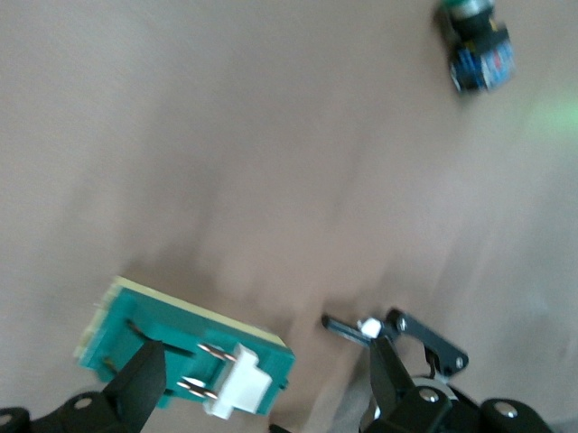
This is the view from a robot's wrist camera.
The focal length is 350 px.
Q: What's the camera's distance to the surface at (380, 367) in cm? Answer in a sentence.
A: It's 13 centimetres away.
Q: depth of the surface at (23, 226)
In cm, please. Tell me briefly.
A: About 18 centimetres from the camera.
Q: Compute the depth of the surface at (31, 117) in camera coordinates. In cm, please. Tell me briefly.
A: About 17 centimetres.
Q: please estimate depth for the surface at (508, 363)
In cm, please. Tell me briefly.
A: Estimated at 40 centimetres.
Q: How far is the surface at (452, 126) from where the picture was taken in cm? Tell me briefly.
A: About 30 centimetres.
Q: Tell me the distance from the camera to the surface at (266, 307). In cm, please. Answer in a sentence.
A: Its depth is about 25 centimetres.
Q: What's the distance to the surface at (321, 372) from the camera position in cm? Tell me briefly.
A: Around 28 centimetres.
